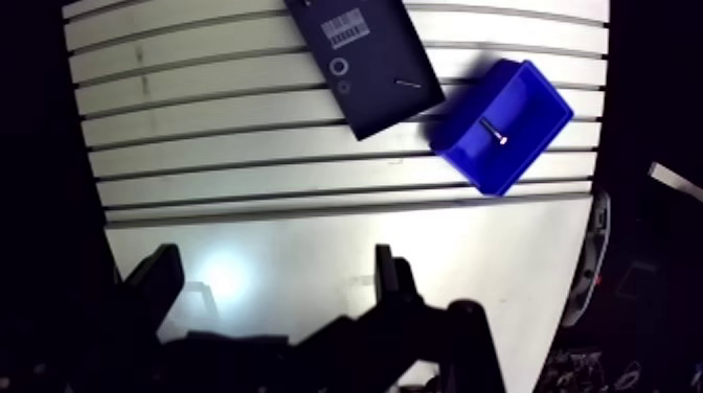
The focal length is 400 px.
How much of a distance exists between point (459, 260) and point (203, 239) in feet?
1.298

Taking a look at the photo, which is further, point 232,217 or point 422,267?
point 422,267

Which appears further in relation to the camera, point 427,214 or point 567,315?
point 567,315

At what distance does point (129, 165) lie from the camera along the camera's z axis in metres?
0.529

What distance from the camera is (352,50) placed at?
0.474m

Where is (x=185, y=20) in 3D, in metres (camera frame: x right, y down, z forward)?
(-0.209, -0.242, 0.447)

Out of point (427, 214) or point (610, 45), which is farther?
point (610, 45)

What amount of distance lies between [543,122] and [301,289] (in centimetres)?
43.5

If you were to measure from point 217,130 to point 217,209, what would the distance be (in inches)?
4.72

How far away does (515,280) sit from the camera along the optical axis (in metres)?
0.636

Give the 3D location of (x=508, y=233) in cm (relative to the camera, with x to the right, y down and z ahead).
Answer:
(25.4, 4.1, 59.6)

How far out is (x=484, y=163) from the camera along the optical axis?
545 mm

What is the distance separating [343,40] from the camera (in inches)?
18.38

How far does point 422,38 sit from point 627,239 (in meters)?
2.036

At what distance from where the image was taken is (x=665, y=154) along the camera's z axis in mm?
1610

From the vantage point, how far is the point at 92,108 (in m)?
0.485

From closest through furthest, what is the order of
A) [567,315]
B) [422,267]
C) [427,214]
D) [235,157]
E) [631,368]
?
[235,157]
[427,214]
[422,267]
[567,315]
[631,368]

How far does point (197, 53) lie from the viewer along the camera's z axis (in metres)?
0.468

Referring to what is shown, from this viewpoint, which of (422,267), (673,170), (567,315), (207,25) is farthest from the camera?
(673,170)

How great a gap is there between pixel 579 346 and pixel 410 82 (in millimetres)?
2425

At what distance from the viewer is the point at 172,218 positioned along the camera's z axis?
568 mm

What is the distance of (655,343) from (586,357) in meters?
0.893

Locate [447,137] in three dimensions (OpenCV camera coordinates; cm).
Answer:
(12.6, -8.8, 49.1)
